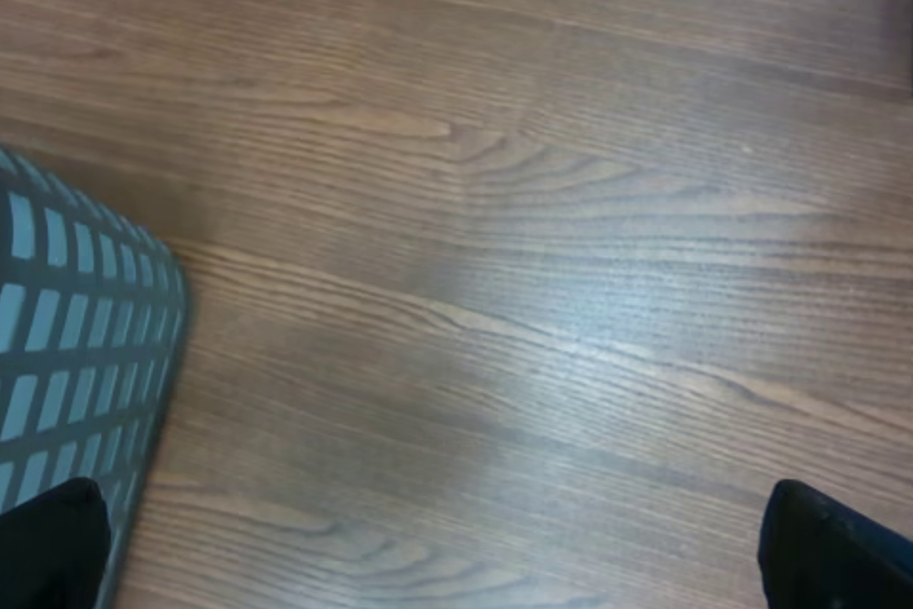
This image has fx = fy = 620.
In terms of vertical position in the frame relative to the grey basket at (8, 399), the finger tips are further down.
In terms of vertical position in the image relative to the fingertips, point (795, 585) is further down.
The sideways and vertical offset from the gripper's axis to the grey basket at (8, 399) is 159 millimeters to the left and 67 millimeters down.
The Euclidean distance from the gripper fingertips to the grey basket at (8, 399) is 212 millimeters.
